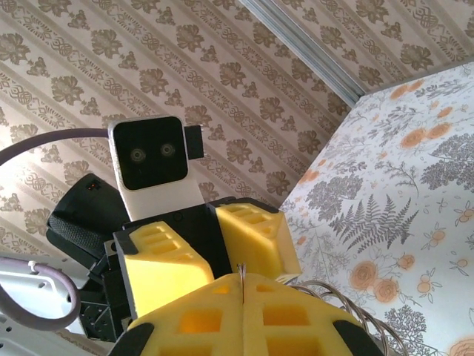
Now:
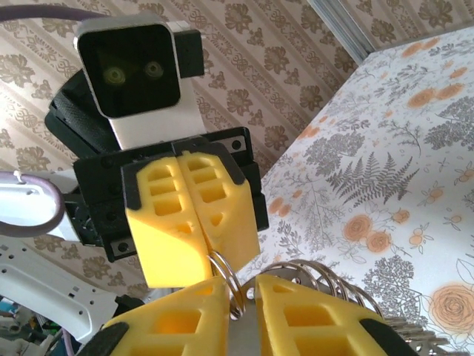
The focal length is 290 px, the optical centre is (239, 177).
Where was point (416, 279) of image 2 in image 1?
[429, 333]
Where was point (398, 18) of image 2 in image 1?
[383, 64]
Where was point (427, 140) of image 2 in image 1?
[423, 180]
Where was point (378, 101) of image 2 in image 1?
[372, 142]
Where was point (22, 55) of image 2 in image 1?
[34, 124]
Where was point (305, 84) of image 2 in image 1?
[301, 129]
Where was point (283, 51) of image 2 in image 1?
[277, 101]
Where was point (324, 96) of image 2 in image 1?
[322, 139]
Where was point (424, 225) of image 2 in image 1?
[430, 270]
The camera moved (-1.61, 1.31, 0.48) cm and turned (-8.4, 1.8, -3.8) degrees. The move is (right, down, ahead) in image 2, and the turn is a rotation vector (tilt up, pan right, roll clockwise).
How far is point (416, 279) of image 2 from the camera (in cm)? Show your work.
In image 1: (429, 333)
Lens distortion: small
Corrected for the turn = (429, 333) rotated by (8.4, -1.8, 3.8) degrees = (396, 290)
Shift in x = 396 − 416 = -20 px
Pixels from centre = 396 − 239 = 157 px
Depth = (focal length × move right − pixels from centre × move ahead) ÷ shift = (290 × (-1.61) − 157 × 0.48) ÷ (-20) = (-466.9 − 75.36) ÷ (-20) = -542.26 ÷ (-20) = 27.1 cm
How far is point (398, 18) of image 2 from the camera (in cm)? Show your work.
In image 1: (383, 64)
Lens distortion: small
Corrected for the turn = (383, 64) rotated by (8.4, -1.8, 3.8) degrees = (390, 24)
Shift in x = 390 − 398 = -8 px, too small to triangulate
Depth ≈ 62.0 cm
